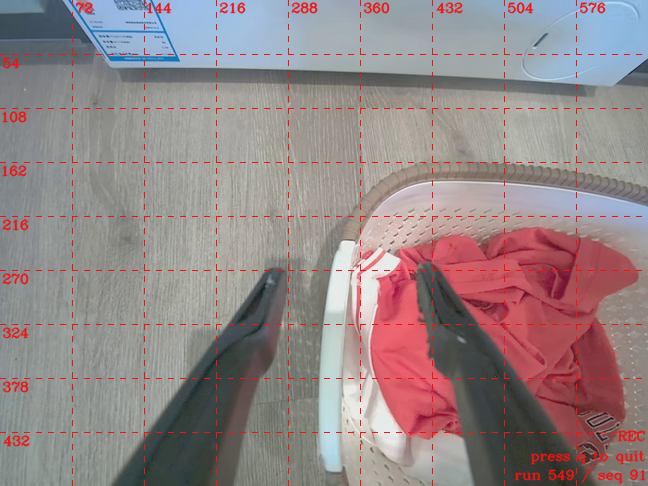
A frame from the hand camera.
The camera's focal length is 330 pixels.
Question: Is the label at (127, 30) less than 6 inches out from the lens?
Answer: No

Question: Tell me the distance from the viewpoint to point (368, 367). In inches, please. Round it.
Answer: 10

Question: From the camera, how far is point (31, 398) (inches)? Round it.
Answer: 12

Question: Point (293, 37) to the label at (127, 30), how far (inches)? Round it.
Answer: 6

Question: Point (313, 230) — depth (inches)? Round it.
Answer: 14

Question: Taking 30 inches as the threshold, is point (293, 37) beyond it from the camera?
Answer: No

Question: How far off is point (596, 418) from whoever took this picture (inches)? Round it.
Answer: 10

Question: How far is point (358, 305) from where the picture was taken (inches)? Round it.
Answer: 10

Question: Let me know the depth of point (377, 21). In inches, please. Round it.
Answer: 11

